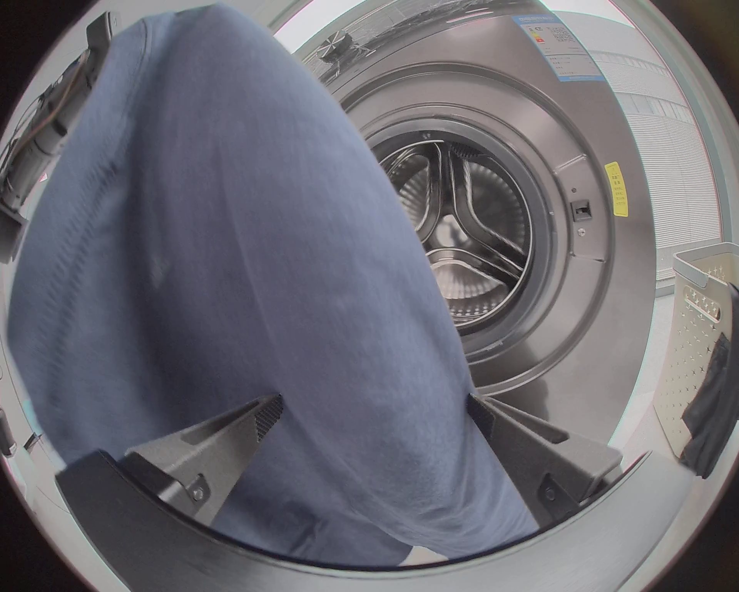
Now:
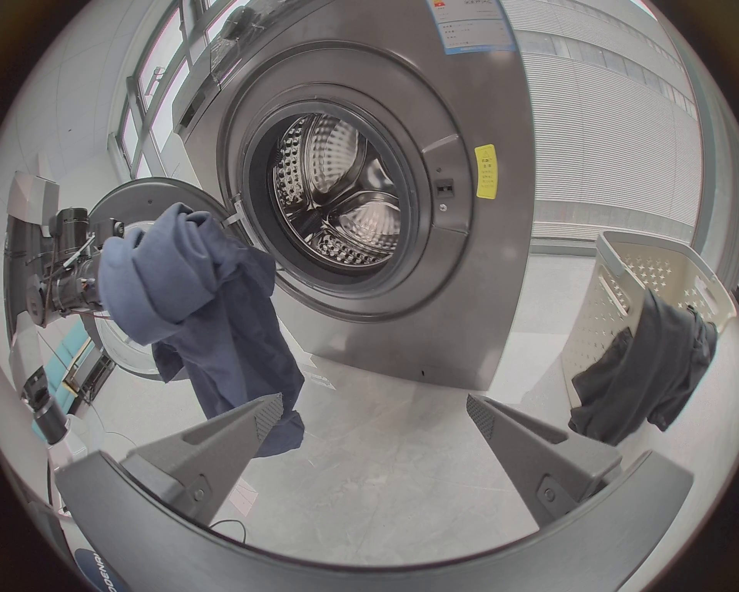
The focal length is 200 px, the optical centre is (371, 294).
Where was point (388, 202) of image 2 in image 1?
[460, 261]
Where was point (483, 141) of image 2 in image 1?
[607, 160]
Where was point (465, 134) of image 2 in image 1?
[591, 153]
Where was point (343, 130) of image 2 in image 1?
[413, 188]
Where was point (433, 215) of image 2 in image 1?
[571, 241]
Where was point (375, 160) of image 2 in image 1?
[448, 214]
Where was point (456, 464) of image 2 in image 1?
out of view
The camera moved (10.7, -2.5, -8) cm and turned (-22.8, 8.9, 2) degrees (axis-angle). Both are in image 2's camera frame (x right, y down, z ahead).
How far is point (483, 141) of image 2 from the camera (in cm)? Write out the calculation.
Same point in image 1: (607, 160)
Lens distortion: too large to triangulate
Depth by eye ≈ 14.6 cm
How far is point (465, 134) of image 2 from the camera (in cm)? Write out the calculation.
Same point in image 1: (591, 153)
Lens distortion: too large to triangulate
Depth by eye ≈ 15.0 cm
